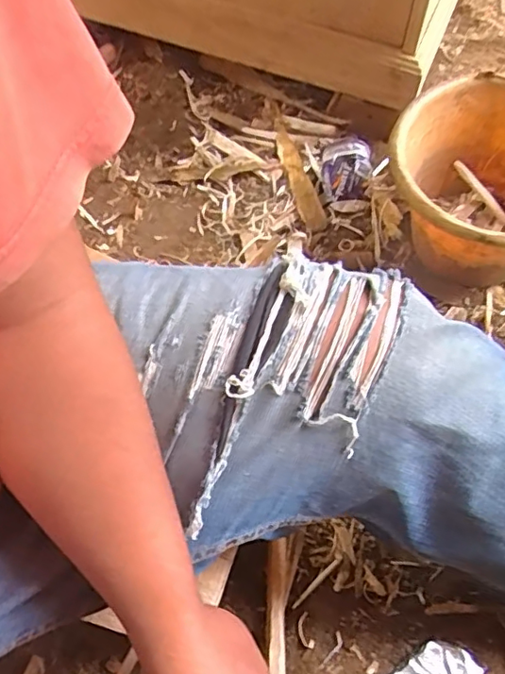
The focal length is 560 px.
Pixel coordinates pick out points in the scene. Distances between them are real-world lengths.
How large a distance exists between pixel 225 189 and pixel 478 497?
0.601 meters

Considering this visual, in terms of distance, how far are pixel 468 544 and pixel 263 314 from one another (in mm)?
236

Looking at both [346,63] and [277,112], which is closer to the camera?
[346,63]

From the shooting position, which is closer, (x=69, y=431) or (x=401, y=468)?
(x=69, y=431)

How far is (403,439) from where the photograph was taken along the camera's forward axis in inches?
15.03

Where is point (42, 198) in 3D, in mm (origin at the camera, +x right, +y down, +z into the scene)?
(-93, -61, 261)

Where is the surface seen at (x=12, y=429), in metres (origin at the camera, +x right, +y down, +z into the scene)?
(-0.125, 0.049, 0.294)

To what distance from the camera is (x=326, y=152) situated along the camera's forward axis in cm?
84.8

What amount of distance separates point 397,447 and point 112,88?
10.86 inches

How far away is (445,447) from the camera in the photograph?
38.6cm

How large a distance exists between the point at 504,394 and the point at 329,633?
31.0 centimetres

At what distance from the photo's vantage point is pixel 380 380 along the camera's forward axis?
1.220ft

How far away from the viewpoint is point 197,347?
37.3 centimetres

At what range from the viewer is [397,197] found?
0.808m

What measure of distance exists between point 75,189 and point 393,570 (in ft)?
1.597

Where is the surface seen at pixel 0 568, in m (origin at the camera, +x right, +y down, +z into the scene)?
(-0.164, 0.151, 0.357)

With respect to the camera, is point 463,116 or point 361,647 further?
point 463,116

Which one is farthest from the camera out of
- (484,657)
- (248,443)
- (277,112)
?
(277,112)

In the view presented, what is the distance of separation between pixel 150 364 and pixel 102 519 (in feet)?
0.353

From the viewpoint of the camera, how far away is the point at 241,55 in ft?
2.841

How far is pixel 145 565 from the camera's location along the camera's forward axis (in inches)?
12.65

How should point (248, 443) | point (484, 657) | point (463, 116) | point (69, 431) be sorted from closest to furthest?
1. point (69, 431)
2. point (248, 443)
3. point (484, 657)
4. point (463, 116)

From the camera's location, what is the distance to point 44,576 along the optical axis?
362mm
